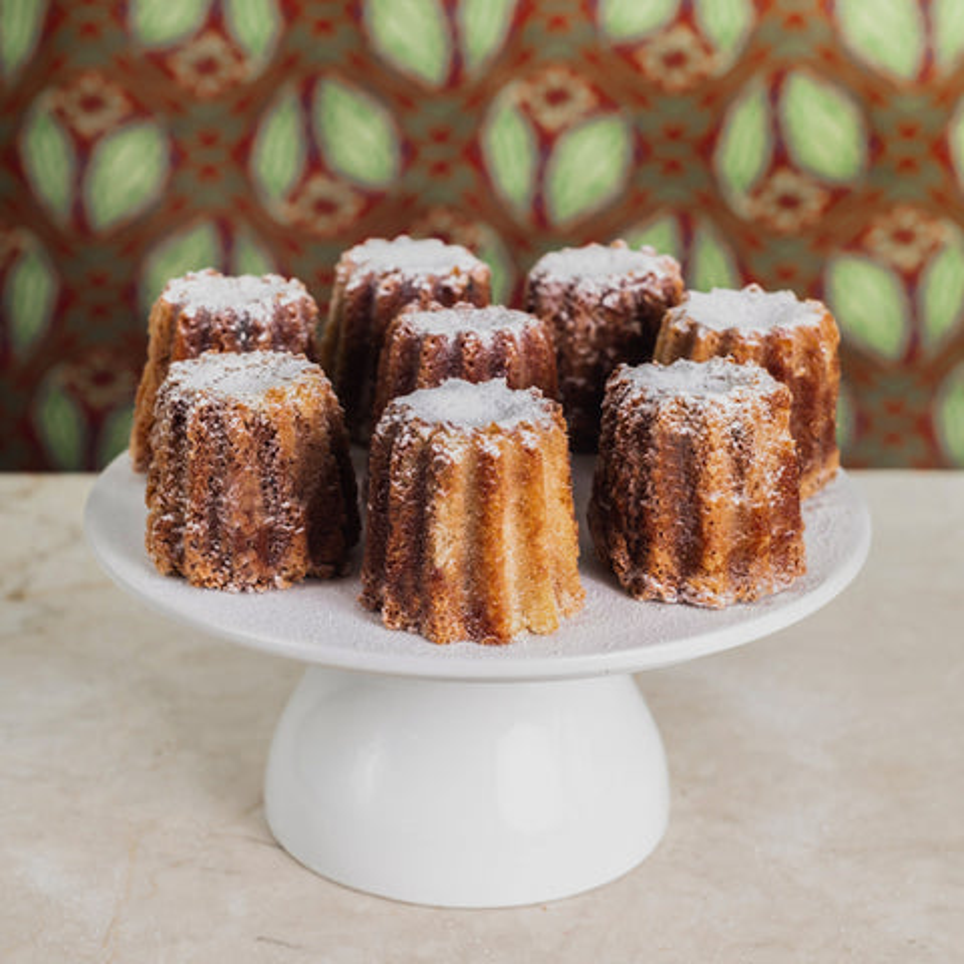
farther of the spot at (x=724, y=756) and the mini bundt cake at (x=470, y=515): spot at (x=724, y=756)
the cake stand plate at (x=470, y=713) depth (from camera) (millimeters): 671
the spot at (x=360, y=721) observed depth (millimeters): 680
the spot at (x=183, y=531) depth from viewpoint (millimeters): 641
